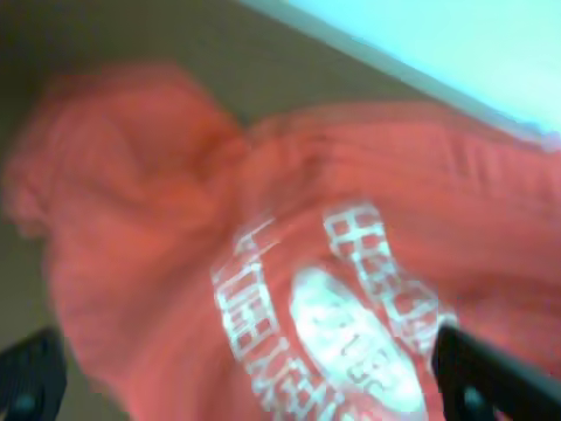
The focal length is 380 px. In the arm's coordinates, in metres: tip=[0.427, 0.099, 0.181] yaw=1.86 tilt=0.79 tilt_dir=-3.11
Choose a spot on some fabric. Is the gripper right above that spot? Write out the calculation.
Fabric: pixel (270, 252)
Spot straight below the gripper: (183, 335)
Gap right in the picture ≈ 0.065 m
Gap up in the picture ≈ 0.065 m
Picture right, in the arm's axes = (cos(yaw), sin(yaw)) = (cos(1.86), sin(1.86)) = (-0.285, 0.958)
Picture up, in the arm's axes = (-sin(yaw), cos(yaw)) = (-0.958, -0.285)
Move = gap right × picture right + gap up × picture up = 0.065 × (-0.285, 0.958) + 0.065 × (-0.958, -0.285) = (-0.081, 0.044) m
Target = tip + move = (0.427, 0.099) + (-0.081, 0.044) = (0.346, 0.143) m
Distance to move = √((-0.081)² + 0.044²) = 0.092 m
Lined up (within 0.02 m)? 0.092 ≥ 0.02, so no
